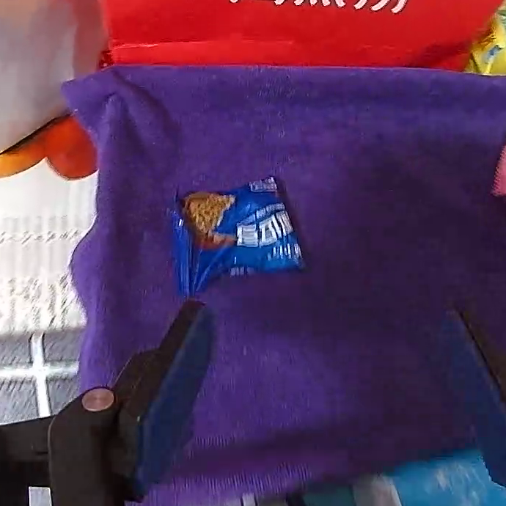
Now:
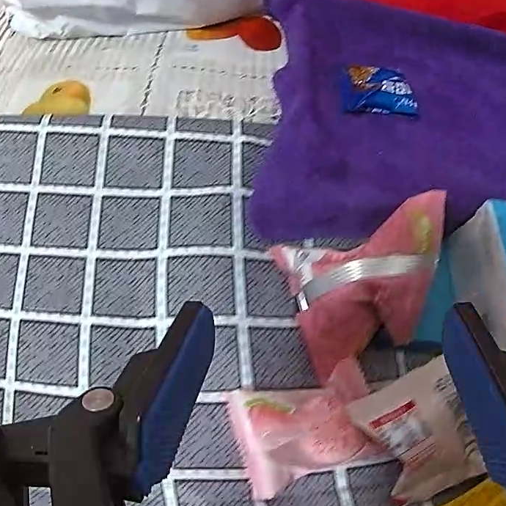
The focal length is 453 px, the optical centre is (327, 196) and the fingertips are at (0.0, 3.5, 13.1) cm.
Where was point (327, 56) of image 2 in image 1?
[150, 188]
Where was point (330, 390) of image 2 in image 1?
out of view
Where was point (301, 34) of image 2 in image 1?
[107, 163]
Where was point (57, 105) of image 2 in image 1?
out of view
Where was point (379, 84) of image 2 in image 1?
[233, 234]
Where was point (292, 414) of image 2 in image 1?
out of view
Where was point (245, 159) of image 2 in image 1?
[54, 406]
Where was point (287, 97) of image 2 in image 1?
[89, 295]
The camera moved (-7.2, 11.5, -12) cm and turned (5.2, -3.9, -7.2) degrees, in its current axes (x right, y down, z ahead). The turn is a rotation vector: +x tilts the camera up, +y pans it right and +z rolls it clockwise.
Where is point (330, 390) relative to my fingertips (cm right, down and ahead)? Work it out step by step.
Same point in image 1: out of view, so can't triangulate
Depth: about 20.5 cm
Right of the camera: about 0.1 cm
Down from the camera: about 9.4 cm
From the fingertips = (right, down, depth) - fingertips = (0.1, 9.4, 20.5) - (0.0, 3.5, 13.1) = (0.1, 5.9, 7.4) cm
Between the fingers? no
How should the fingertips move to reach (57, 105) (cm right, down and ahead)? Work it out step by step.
Same point in image 1: out of view, so can't triangulate
Depth: about 27.8 cm
Right of the camera: about -19.4 cm
Down from the camera: about -6.5 cm
From the fingertips = (right, down, depth) - fingertips = (-19.4, -6.5, 27.8) - (0.0, 3.5, 13.1) = (-19.4, -10.0, 14.7) cm
Between the fingers? no
